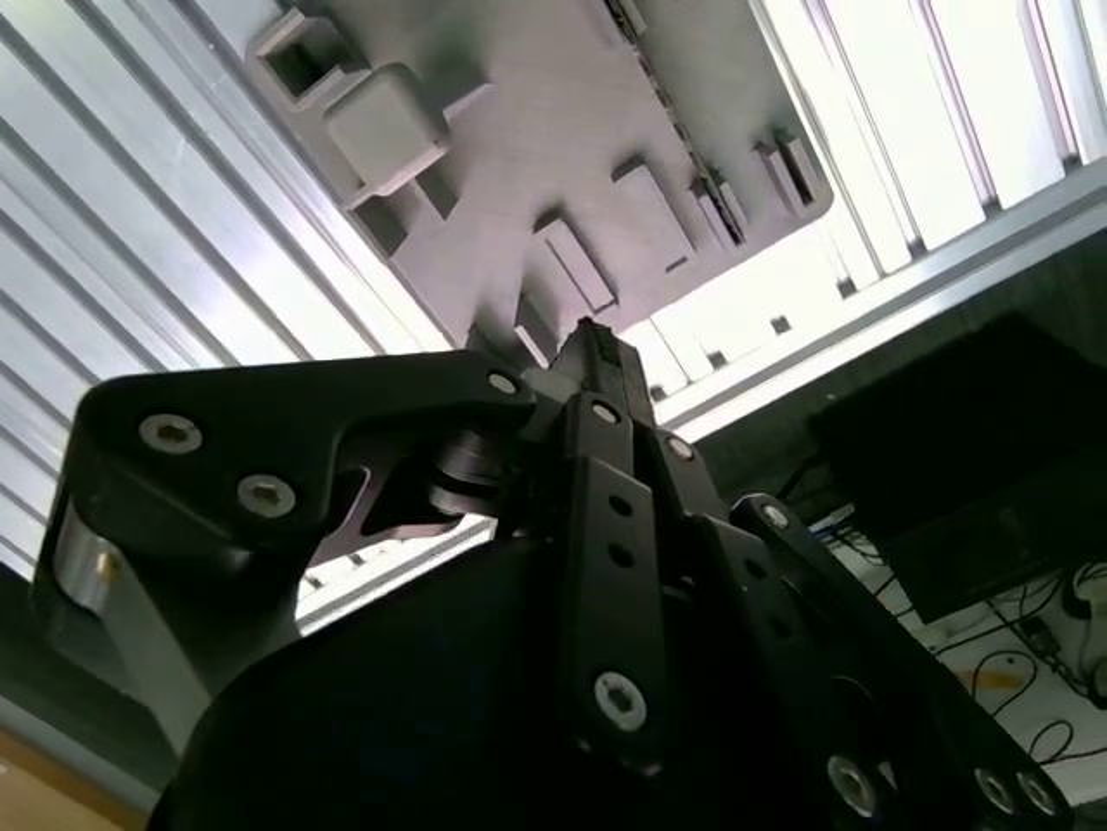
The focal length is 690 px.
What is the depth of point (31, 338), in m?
0.396
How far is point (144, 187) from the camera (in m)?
0.354
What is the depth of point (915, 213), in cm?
35.2
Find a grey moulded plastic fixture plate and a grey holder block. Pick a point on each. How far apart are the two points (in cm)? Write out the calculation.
Grey moulded plastic fixture plate: pixel (628, 134), depth ≈ 32.9 cm
Grey holder block: pixel (301, 51), depth ≈ 30.2 cm
Difference across the image ≈ 15.1 cm
Depth difference = 32.9 − 30.2 = 2.7 cm
Straight-line distance = √(difference across the image² + depth difference²) = √(15.1² + 2.7²) = 15.3 cm
